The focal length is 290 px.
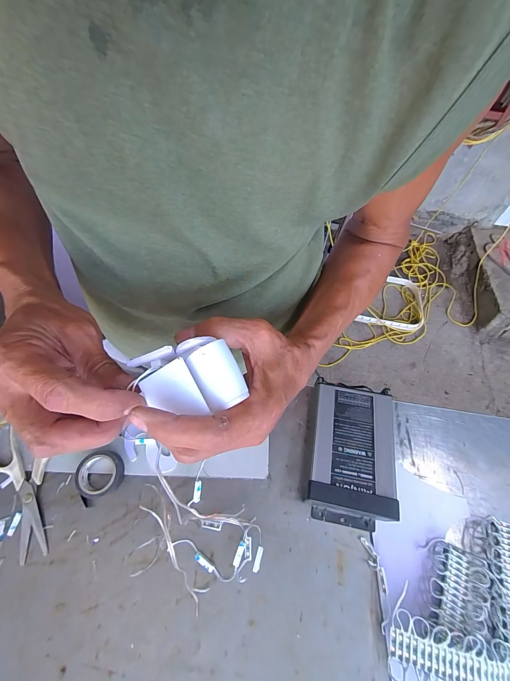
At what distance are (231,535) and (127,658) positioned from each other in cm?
15.7

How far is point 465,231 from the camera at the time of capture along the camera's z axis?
164.0 cm

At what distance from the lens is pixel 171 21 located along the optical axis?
128 mm

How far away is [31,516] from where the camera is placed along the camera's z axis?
1.229 ft

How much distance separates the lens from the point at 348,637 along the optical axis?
1.095 ft

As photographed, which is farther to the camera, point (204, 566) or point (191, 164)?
point (204, 566)

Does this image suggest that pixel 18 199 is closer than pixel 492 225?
Yes

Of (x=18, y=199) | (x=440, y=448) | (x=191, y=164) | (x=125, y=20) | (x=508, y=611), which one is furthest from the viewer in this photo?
(x=440, y=448)

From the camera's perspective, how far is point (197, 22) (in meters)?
0.130

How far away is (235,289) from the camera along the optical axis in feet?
0.881

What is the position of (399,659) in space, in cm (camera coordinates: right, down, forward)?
(15.6, 34.4, 31.3)

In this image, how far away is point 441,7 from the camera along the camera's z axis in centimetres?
13.8

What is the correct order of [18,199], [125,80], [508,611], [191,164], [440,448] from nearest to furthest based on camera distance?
1. [125,80]
2. [191,164]
3. [18,199]
4. [508,611]
5. [440,448]

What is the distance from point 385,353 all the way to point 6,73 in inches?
57.98

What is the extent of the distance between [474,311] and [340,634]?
63.94 inches

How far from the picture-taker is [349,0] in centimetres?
13.3

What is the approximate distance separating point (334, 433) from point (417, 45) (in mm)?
382

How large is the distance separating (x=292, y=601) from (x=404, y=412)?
30.5cm

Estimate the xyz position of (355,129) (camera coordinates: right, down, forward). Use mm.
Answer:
(63, -132, 181)

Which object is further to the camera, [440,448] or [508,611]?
[440,448]

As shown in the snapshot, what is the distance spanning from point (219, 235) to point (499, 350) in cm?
170.8

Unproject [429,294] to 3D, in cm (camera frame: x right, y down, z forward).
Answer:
(92.8, -24.3, 153.8)

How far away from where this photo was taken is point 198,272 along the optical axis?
10.49 inches
